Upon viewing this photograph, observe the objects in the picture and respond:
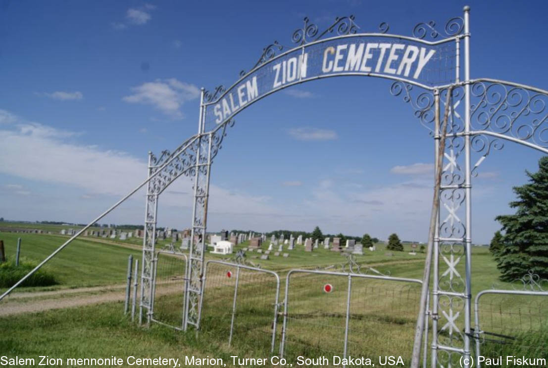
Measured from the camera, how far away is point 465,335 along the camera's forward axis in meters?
4.86

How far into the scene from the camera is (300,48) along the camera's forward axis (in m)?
7.04

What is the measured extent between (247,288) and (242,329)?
206 inches

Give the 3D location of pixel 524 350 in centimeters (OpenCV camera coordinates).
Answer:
(329, 218, 570)

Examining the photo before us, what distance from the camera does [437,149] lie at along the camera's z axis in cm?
529

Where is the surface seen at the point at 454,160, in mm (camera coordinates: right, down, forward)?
(2135, -273, 5145)

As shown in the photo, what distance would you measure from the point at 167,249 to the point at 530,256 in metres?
13.3

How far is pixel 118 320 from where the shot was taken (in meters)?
9.20

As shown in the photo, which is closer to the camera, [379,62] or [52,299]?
[379,62]

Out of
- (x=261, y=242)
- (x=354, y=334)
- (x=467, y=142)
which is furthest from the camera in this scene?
(x=261, y=242)

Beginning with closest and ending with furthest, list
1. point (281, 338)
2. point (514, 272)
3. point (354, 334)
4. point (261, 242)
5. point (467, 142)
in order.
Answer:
1. point (467, 142)
2. point (281, 338)
3. point (354, 334)
4. point (514, 272)
5. point (261, 242)

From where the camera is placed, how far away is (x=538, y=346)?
5.33m

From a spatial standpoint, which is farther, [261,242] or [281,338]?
[261,242]

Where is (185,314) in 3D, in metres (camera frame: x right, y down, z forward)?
(-1.66, 2.44, 8.13)

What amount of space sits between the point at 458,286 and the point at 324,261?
788 inches

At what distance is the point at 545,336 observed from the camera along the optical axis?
617 cm

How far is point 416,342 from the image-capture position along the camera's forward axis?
4.69m

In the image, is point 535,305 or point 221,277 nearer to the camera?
point 535,305

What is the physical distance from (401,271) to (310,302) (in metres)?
10.4

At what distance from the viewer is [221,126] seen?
8.33 meters

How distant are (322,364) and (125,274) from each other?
1355cm

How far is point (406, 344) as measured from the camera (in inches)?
296

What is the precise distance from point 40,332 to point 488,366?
760 cm
